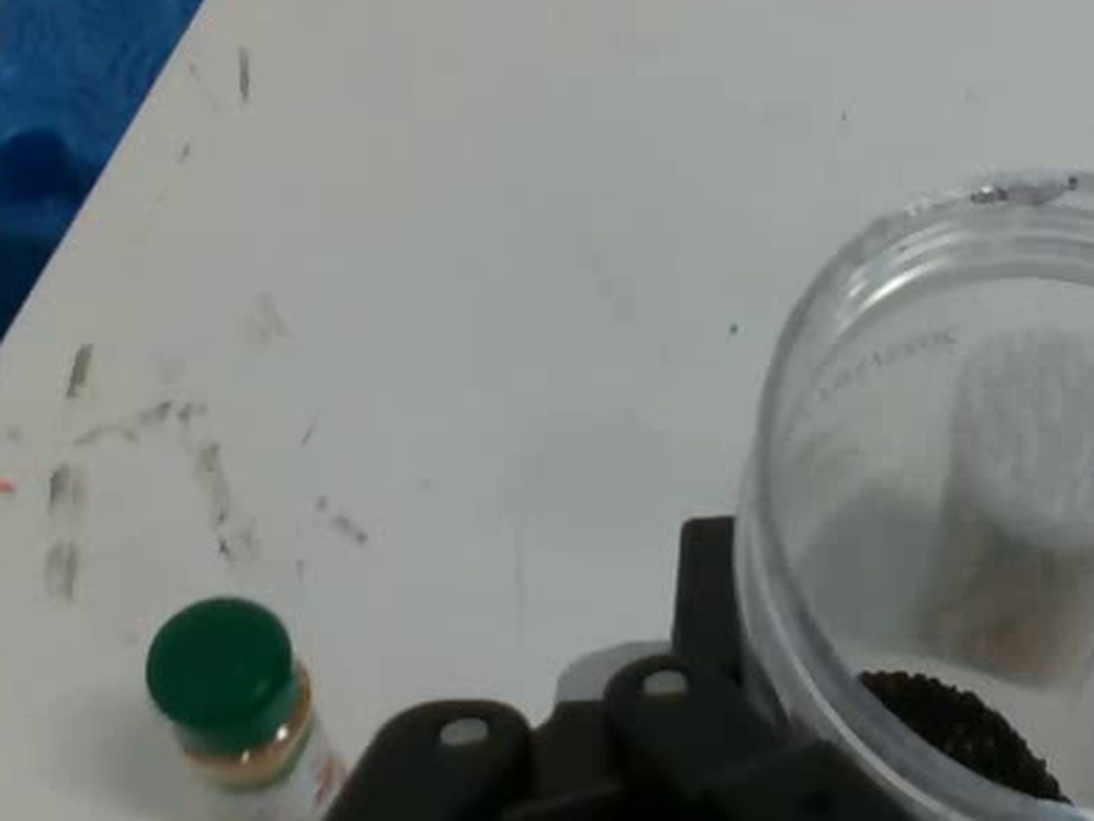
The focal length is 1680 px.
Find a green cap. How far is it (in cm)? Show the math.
Position in the image: (219, 674)
Edge pixels: (206, 601), (236, 751)
Size in the image = √((236 − 206)² + (751 − 601)²) = 153 px
Physical size ≈ 4.0 cm
Depth = focal length × physical size ÷ size in the image = 1680 × 4.0 ÷ 153 = 43.9 cm
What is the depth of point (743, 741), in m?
0.134
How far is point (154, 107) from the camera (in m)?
0.684
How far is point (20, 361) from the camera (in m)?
0.611
